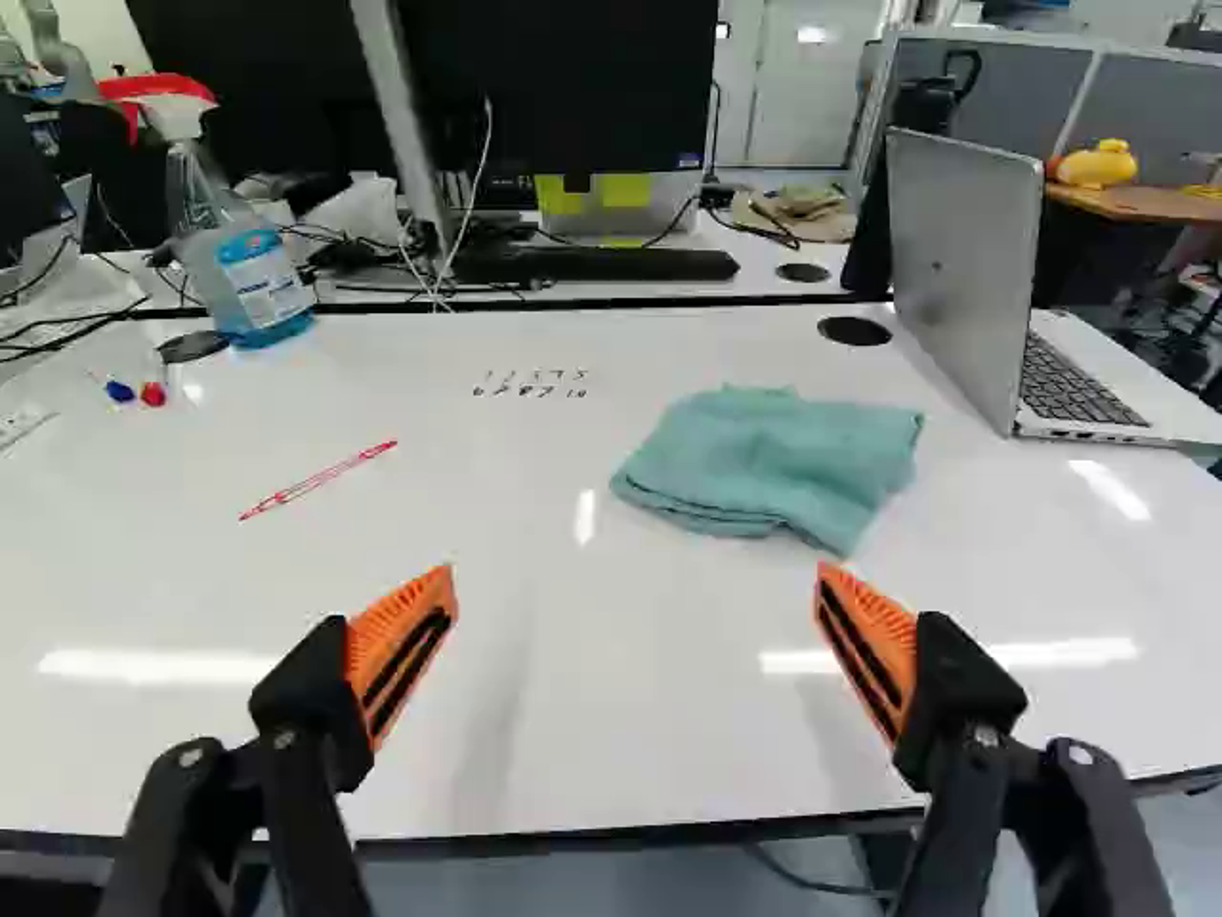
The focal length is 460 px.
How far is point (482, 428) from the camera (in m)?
0.408
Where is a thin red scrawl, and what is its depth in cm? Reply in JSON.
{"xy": [319, 480], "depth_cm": 35.1}
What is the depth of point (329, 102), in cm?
58.6
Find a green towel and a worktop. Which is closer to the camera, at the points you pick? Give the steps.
Green towel: at (774, 461), depth ~ 32.3 cm
Worktop: at (535, 633), depth ~ 25.3 cm
Compare the depths: 25.3 < 32.3
Answer: worktop
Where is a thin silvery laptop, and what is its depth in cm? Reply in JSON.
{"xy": [965, 251], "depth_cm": 38.7}
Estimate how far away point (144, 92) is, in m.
0.350
